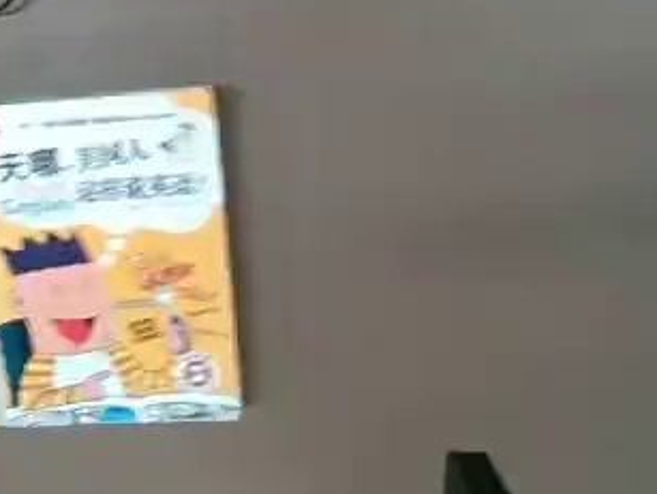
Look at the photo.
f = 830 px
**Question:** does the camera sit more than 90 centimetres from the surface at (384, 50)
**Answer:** No.

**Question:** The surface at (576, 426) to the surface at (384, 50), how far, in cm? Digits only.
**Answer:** 30.9

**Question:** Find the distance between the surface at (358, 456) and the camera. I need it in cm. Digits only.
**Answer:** 63.8

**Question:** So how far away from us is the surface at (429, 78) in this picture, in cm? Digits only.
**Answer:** 57.7

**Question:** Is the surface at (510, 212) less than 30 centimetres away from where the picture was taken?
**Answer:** No.

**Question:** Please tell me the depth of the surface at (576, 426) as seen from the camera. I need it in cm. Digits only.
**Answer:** 63.5

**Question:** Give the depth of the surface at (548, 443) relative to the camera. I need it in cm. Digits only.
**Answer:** 63.8

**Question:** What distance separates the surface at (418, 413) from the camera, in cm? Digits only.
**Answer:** 63.1

